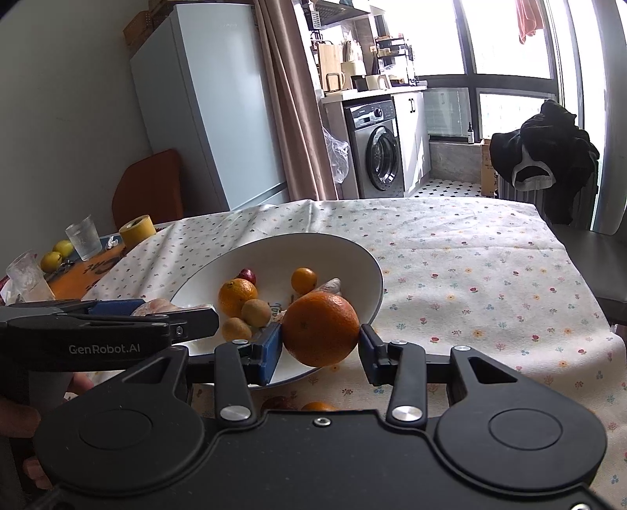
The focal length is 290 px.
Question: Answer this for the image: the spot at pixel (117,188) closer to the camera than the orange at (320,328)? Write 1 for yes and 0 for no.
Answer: 0

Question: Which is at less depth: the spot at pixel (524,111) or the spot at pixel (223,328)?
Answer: the spot at pixel (223,328)

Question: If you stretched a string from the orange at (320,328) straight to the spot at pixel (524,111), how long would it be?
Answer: about 277.6 cm

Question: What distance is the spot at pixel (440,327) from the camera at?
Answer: about 22.5 cm

